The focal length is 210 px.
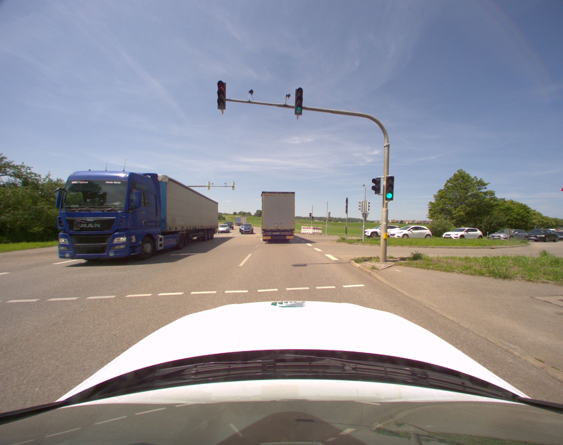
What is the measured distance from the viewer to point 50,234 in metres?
18.7

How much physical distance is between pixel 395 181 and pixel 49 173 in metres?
29.9

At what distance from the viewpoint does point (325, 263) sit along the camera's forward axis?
7942mm

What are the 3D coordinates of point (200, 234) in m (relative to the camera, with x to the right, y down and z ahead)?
(-6.97, 1.04, 17.30)

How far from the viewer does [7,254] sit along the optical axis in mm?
10747

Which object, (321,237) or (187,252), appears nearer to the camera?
(187,252)

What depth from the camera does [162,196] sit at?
10682mm

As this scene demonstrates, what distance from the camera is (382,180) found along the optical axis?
7.77m

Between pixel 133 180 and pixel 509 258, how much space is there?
14.2 meters

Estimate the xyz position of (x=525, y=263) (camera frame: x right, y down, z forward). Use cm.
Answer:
(725, 124, 637)

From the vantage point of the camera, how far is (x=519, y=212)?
50844 millimetres

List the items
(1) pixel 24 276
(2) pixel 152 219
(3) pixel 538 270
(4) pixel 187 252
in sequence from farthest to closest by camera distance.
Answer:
(4) pixel 187 252 → (2) pixel 152 219 → (1) pixel 24 276 → (3) pixel 538 270

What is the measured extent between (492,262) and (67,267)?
14603 millimetres

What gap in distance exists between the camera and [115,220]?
833 centimetres

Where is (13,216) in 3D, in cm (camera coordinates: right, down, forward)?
(-1885, -30, 1458)

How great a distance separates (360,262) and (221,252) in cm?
743

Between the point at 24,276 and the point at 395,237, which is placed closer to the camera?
the point at 24,276

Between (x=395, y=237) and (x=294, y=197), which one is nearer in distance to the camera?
(x=294, y=197)

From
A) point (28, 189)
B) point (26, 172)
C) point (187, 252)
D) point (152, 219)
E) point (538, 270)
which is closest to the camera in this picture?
point (538, 270)

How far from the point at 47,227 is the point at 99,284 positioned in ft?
68.1

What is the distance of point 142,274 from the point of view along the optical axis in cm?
662

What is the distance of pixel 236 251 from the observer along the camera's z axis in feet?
40.1

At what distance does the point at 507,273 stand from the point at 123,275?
36.2ft
